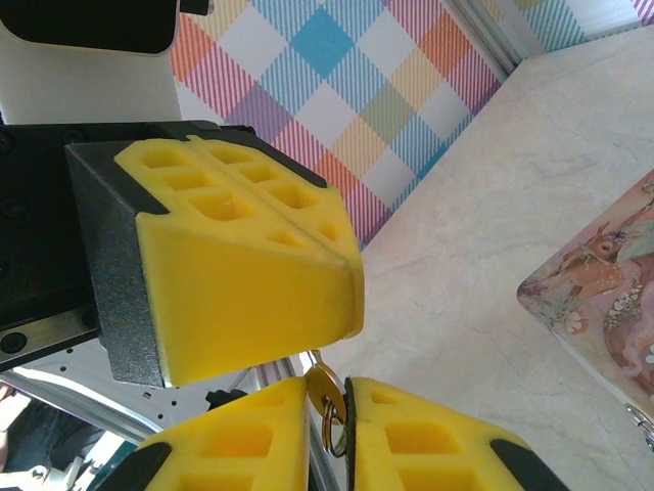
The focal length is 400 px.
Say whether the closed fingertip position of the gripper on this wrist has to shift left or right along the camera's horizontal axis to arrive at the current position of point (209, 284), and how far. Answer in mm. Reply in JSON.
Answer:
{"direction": "left", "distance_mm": 21}

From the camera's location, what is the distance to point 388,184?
0.804 m

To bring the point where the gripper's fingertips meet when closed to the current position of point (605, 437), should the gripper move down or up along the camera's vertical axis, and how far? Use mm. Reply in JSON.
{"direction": "down", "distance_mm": 101}

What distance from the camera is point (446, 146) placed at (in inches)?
32.37

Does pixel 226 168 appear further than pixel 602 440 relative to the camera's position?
No

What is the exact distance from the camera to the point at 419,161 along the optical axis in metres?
0.811

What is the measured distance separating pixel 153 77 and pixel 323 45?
66.0 centimetres

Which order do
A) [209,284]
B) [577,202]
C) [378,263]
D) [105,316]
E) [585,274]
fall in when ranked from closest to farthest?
[209,284] < [105,316] < [585,274] < [577,202] < [378,263]

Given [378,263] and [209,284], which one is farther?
[378,263]

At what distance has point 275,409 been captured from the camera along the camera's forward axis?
7.5cm

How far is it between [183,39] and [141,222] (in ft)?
2.286

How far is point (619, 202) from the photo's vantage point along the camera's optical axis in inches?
11.48

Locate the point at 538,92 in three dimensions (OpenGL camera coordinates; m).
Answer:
(0.347, 0.248, -0.640)

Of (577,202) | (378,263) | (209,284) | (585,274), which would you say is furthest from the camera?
(378,263)

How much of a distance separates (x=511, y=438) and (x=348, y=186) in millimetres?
734

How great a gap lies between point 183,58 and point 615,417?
28.24 inches

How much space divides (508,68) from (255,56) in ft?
1.634

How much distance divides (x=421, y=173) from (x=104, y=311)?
31.09 inches

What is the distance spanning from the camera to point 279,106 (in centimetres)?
71.4

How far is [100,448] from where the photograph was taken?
1.157m

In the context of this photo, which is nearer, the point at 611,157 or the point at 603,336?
the point at 603,336

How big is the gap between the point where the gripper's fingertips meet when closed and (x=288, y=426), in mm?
25

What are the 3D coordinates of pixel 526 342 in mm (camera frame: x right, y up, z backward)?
(194, -90, -378)

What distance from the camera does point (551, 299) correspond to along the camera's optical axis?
284 millimetres

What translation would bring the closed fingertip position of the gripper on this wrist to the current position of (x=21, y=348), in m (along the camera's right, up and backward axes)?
(-0.085, 0.007, -0.017)

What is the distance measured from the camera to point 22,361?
0.372ft

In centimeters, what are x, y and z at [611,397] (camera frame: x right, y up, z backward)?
(21.6, -11.2, -29.6)
